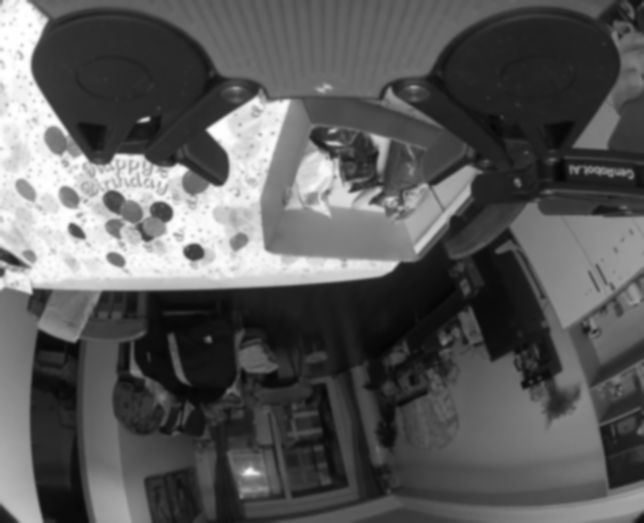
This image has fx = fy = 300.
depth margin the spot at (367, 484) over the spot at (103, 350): 2.0 m
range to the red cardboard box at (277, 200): 0.4 m
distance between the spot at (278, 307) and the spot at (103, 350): 1.5 m
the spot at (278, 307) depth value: 2.4 m
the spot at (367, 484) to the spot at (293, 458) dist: 1.3 m
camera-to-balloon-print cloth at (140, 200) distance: 0.4 m
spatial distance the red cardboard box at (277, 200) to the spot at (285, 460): 4.9 m
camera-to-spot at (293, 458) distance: 4.0 m
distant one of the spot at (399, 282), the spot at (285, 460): The spot at (285, 460)
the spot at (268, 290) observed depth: 2.2 m
